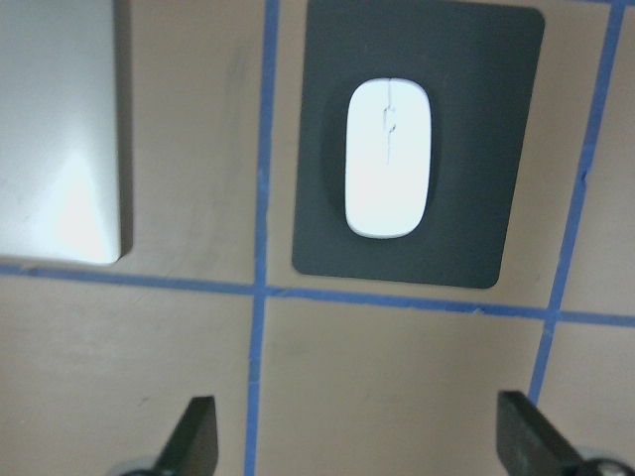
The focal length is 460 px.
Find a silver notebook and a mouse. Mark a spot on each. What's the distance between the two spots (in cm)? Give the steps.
Silver notebook: pixel (58, 81), depth ≈ 32.3 cm
Mouse: pixel (389, 121), depth ≈ 31.4 cm
Difference in the image plane ≈ 23.3 cm
Depth difference = 32.3 - 31.4 = 0.9 cm
Total distance = √(difference in the image plane² + depth difference²) = √(23.3² + 0.9²) = 23.3 cm
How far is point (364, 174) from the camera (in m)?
0.322
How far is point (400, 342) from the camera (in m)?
0.382
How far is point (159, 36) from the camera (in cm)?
32.1
